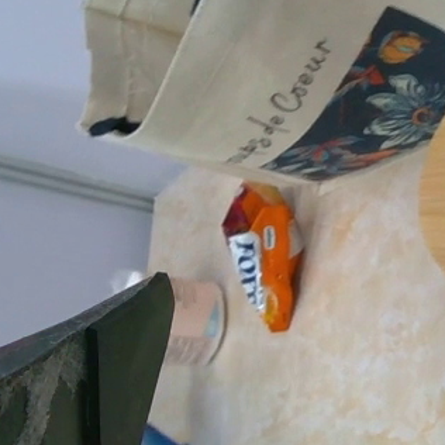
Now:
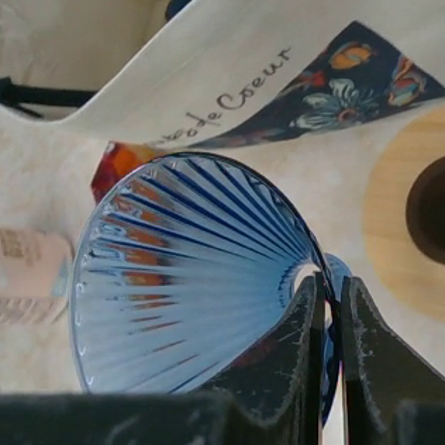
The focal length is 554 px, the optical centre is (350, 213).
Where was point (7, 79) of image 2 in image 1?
[124, 117]
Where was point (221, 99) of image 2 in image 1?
[275, 99]
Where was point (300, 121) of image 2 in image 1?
[375, 128]
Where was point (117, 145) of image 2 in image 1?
[245, 188]
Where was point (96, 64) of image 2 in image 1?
hidden
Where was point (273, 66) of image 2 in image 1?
[316, 61]
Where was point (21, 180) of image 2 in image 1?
[192, 241]
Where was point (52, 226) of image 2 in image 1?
[211, 276]
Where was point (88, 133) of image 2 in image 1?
[165, 145]
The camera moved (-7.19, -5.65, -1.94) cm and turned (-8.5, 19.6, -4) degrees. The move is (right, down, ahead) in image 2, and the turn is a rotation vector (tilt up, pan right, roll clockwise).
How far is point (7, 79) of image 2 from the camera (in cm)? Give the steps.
Same point in image 1: (124, 117)
Lens distortion: too large to triangulate
Estimated depth ≈ 31.5 cm
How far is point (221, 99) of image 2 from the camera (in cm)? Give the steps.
Same point in image 1: (275, 99)
Lens distortion: small
Without the rotation = (275, 99) rotated by (8.5, -19.6, 4) degrees = (68, -23)
Disparity in x = 68 - 221 = -153 px
Pixels from centre = 68 - 350 = -282 px
Depth = (focal length * move right - pixels from centre * move ahead) / disparity = (554 * (-7.19) - (-282) * (-1.94)) / (-153) = (-3983.26 - 547.08) / (-153) = -4530.34 / (-153) = 29.6 cm
